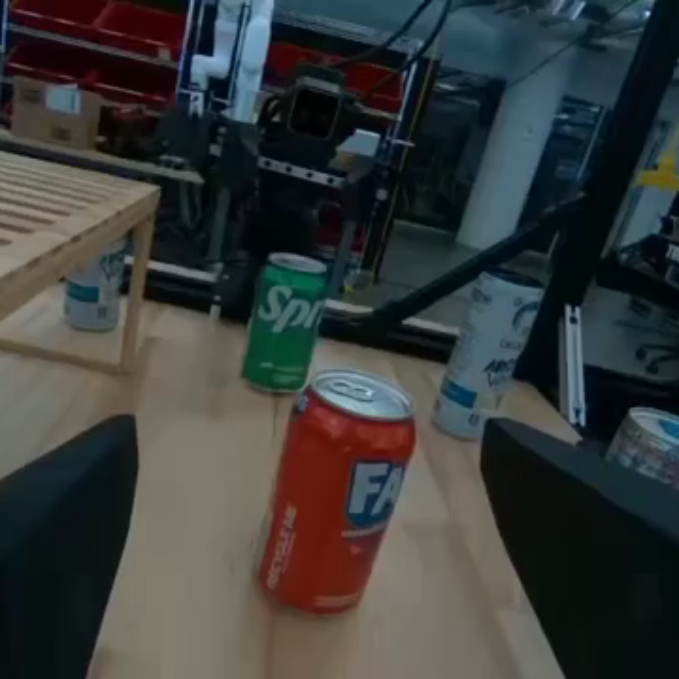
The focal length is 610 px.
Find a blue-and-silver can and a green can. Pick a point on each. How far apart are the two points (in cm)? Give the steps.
Blue-and-silver can: at (506, 293), depth ≈ 53.3 cm
Green can: at (289, 304), depth ≈ 54.4 cm
Offset across the image ≈ 19.0 cm
Depth offset = 54.4 − 53.3 = 1.1 cm
Total distance = √(offset across the image² + depth offset²) = √(19.0² + 1.1²) = 19.0 cm
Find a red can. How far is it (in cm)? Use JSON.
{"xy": [351, 432], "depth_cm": 28.7}
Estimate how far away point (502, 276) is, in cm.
54.7
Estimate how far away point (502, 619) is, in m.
0.356
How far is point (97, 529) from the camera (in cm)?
8.4
